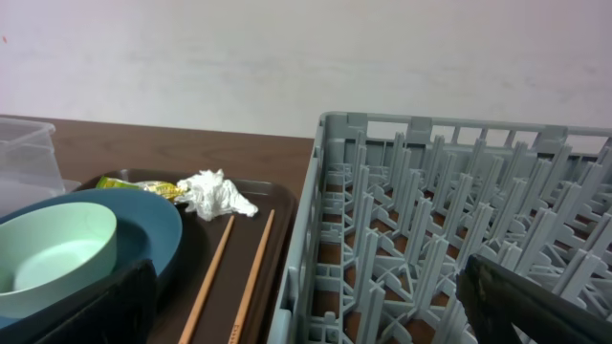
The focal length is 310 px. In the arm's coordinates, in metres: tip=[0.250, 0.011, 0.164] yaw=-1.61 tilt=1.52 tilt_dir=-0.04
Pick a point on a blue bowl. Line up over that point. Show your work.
Blue bowl: at (144, 229)
Where the gripper would land: below the image
Gap right in the image ≈ -0.181 m
Gap up in the image ≈ 0.212 m
Image right, in the arm's axes = (cos(yaw), sin(yaw)) = (cos(-1.61), sin(-1.61)) = (-0.039, -0.999)
Image up, in the arm's axes = (-sin(yaw), cos(yaw)) = (0.999, -0.039)
Move = gap right * image right + gap up * image up = -0.181 * (-0.039, -0.999) + 0.212 * (0.999, -0.039) = (0.219, 0.173) m
Target = tip + move = (0.250, 0.011) + (0.219, 0.173) = (0.469, 0.184) m
Length of the move = sqrt(0.219^2 + 0.173^2) = 0.279 m
Lined up before the move (within 0.02 m)? 0.279 >= 0.02, so no
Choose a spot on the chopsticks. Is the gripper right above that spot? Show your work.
Chopsticks: at (251, 278)
Where the gripper would land: below the image
Gap right in the image ≈ -0.051 m
Gap up in the image ≈ 0.154 m
Image right, in the arm's axes = (cos(yaw), sin(yaw)) = (cos(-1.61), sin(-1.61)) = (-0.039, -0.999)
Image up, in the arm's axes = (-sin(yaw), cos(yaw)) = (0.999, -0.039)
Move = gap right * image right + gap up * image up = -0.051 * (-0.039, -0.999) + 0.154 * (0.999, -0.039) = (0.156, 0.045) m
Target = tip + move = (0.250, 0.011) + (0.156, 0.045) = (0.406, 0.056) m
Length of the move = sqrt(0.156^2 + 0.045^2) = 0.162 m
Lined up (within 0.02 m)? 0.162 >= 0.02, so no
